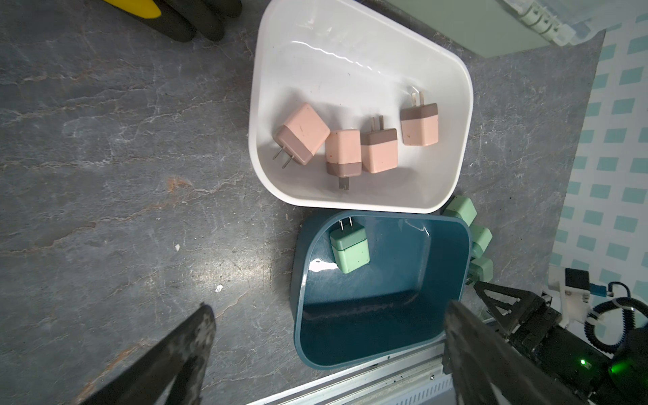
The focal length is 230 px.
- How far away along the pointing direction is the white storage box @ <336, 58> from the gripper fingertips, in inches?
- 8.9 in
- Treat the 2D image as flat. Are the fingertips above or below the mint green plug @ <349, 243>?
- below
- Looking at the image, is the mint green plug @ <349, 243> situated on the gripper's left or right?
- right
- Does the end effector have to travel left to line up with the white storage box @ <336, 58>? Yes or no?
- no
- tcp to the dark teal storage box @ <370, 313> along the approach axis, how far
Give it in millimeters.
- 157 mm
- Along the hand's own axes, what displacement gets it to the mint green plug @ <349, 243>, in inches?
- right 1.1 in, then down 3.2 in, then forward 6.1 in
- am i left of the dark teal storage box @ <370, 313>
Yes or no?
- yes
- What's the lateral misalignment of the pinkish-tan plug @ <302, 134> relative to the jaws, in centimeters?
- left 2.3 cm
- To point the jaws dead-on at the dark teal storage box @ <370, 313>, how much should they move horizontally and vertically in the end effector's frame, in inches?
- right 2.5 in, then down 7.7 in
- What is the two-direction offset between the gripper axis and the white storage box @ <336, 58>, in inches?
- right 0.5 in, then up 4.1 in
